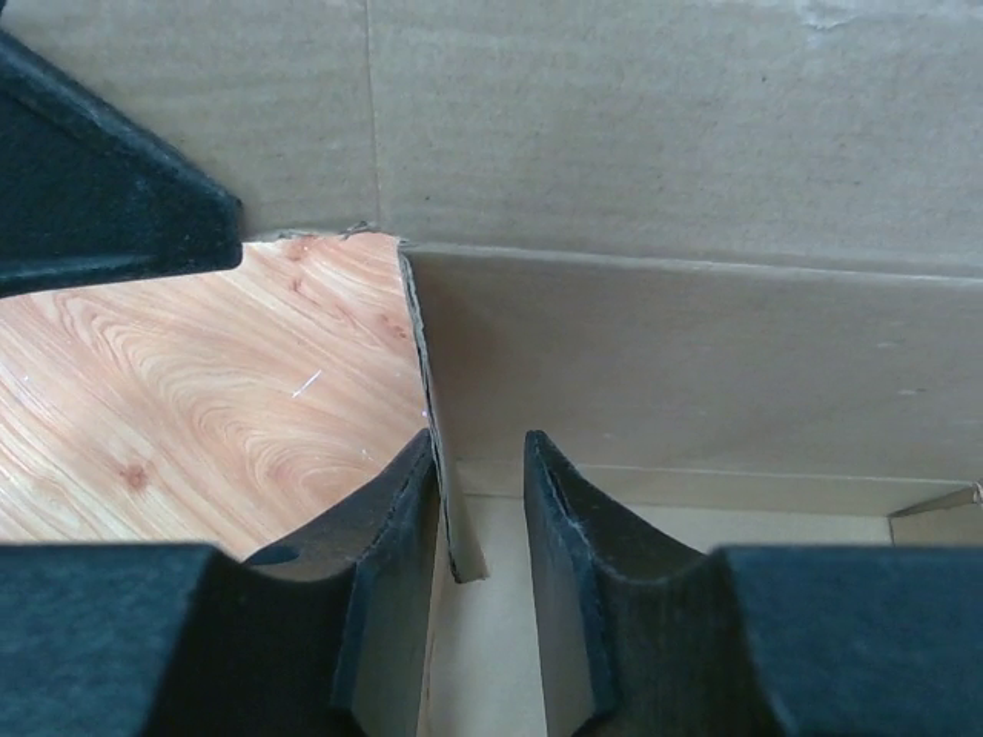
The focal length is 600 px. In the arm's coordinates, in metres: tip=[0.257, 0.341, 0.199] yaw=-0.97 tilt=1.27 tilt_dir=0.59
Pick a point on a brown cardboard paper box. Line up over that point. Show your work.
Brown cardboard paper box: at (695, 215)
Where the gripper would land: (463, 535)
Gap right in the picture ≈ 0.037 m
Gap up in the picture ≈ 0.018 m
Picture right, in the arm's axes = (cos(yaw), sin(yaw)) = (cos(-0.97), sin(-0.97)) = (0.565, -0.825)
Picture up, in the arm's axes = (-sin(yaw), cos(yaw)) = (0.825, 0.565)
Move = gap right × picture right + gap up × picture up = 0.037 × (0.565, -0.825) + 0.018 × (0.825, 0.565) = (0.036, -0.020) m
Target = tip + move = (0.257, 0.341) + (0.036, -0.020) = (0.293, 0.321) m
Length of the move = √(0.036² + (-0.020)²) = 0.041 m
Lined up already (within 0.02 m)? 0.041 ≥ 0.02, so no
